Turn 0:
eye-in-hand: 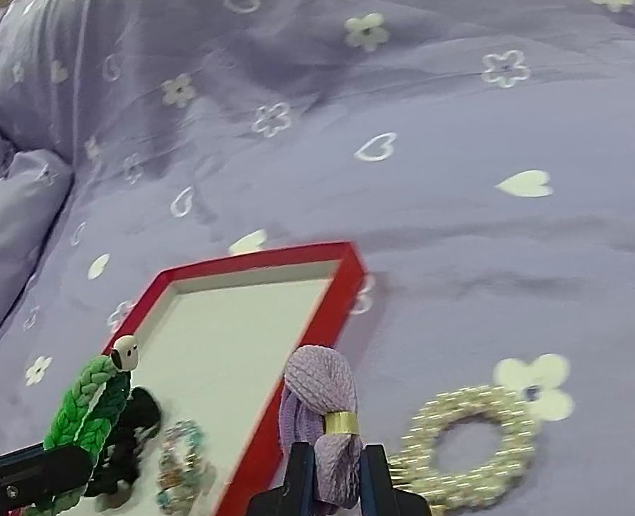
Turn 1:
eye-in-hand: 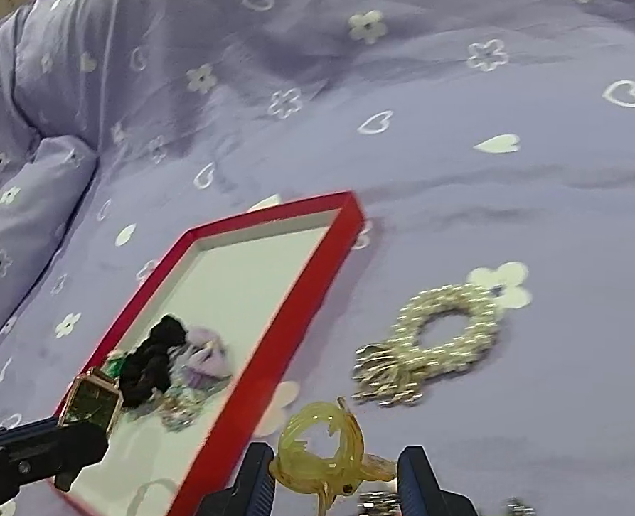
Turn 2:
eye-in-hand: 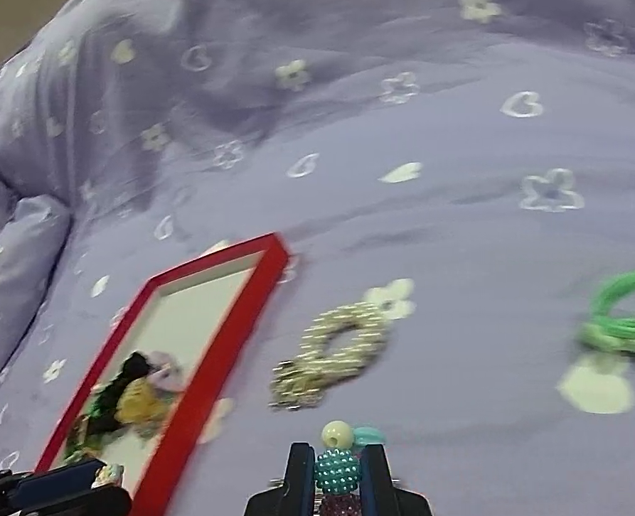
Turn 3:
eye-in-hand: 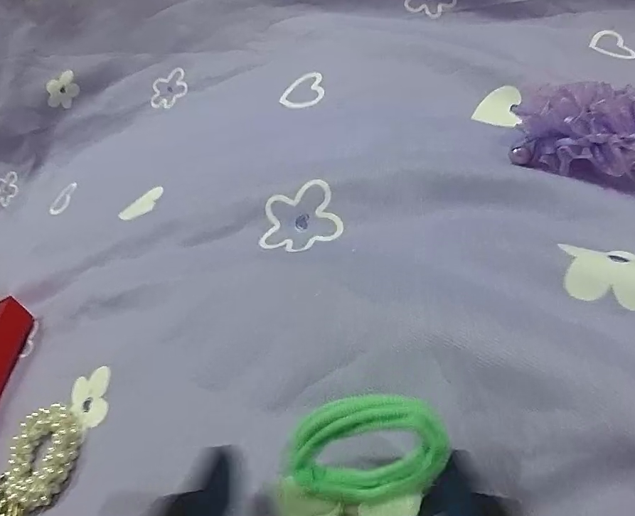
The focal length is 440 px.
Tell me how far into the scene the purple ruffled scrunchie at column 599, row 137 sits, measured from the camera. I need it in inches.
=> 6.2
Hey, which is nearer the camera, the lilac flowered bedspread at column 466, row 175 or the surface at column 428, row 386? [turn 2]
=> surface at column 428, row 386
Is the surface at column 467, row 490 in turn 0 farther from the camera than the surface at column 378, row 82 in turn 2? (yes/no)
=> No.
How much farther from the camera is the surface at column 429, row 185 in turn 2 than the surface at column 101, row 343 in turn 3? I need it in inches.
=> 5.5
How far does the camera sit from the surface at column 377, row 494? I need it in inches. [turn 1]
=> 6.7
